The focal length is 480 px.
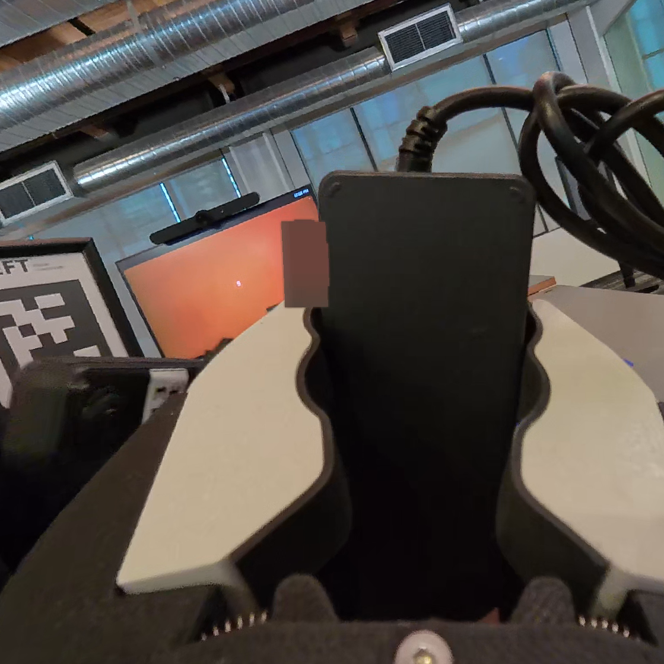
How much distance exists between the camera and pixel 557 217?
4.46 inches

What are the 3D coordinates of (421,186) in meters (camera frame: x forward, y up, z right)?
(0.099, 0.031, 0.020)

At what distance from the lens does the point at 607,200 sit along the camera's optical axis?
3.88 inches

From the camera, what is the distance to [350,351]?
11.2 centimetres

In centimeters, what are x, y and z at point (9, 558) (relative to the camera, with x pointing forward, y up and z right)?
(42.9, -17.7, -24.1)

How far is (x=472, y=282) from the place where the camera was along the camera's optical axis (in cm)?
10.1

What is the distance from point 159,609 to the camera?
62 millimetres

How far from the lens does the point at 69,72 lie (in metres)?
3.33

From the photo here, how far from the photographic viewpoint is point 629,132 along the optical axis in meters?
4.10

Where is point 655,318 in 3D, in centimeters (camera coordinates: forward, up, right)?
(85.3, 2.7, 65.7)

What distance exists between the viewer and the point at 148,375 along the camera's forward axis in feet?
0.77

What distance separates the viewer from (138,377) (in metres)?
0.23
